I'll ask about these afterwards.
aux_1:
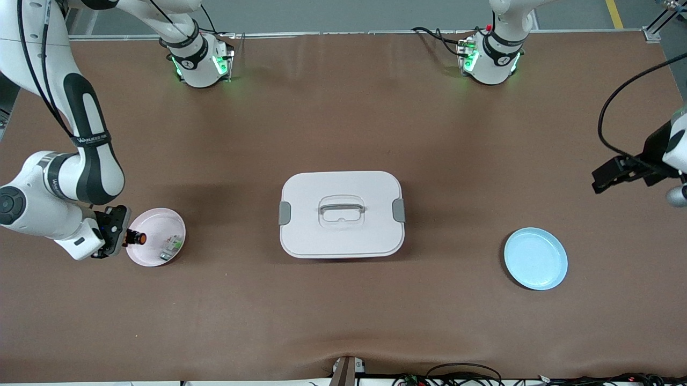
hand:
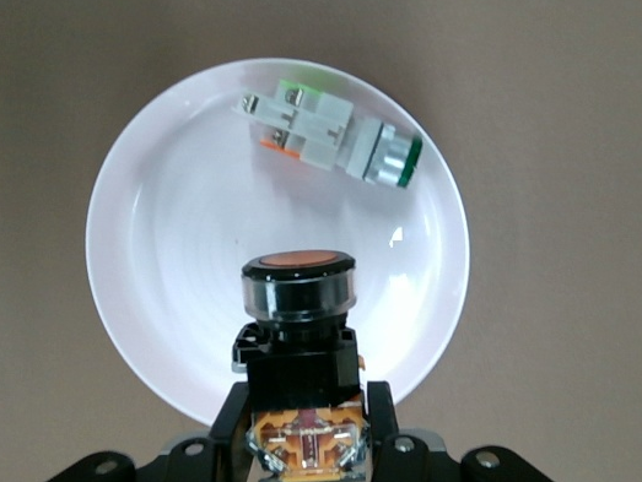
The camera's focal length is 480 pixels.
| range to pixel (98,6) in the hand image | 9.2 in |
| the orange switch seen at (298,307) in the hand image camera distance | 5.4 in |
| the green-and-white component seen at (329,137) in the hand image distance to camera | 7.8 in |
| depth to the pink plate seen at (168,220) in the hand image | 9.7 in |
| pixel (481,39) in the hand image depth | 8.7 in |
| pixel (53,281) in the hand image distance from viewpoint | 10.2 in |
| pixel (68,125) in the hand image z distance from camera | 9.6 in |
